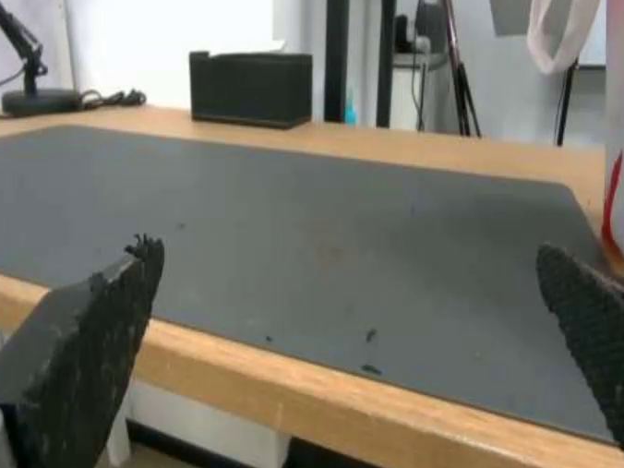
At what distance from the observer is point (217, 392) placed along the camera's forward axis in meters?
0.255

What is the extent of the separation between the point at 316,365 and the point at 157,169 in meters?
0.394

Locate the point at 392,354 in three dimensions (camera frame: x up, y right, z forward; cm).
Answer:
(-5.1, 4.6, 25.3)

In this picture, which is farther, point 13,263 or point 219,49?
point 219,49

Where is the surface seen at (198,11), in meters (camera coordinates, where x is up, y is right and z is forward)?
(0.351, -0.239, 0.966)

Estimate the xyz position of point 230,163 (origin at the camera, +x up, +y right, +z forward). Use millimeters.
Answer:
(68, -106, 590)

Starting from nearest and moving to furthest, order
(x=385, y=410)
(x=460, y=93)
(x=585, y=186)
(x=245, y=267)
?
(x=385, y=410)
(x=245, y=267)
(x=585, y=186)
(x=460, y=93)

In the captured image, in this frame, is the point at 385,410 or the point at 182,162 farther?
the point at 182,162

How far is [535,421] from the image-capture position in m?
0.207

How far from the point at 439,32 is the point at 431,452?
2754 millimetres

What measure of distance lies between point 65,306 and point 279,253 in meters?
0.275

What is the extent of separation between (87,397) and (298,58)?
2.549 feet

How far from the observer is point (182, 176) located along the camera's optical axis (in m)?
0.540

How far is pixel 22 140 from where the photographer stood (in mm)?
698

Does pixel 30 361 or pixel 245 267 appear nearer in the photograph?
pixel 30 361

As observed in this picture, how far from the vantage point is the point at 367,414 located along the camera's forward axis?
0.216m

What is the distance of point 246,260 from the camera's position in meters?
0.353

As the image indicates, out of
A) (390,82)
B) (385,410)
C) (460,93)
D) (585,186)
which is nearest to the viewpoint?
(385,410)

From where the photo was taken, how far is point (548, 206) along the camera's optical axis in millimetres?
471

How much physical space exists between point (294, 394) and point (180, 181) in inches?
13.56

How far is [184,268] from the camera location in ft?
1.125

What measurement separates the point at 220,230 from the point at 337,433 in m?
0.215

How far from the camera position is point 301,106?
857mm
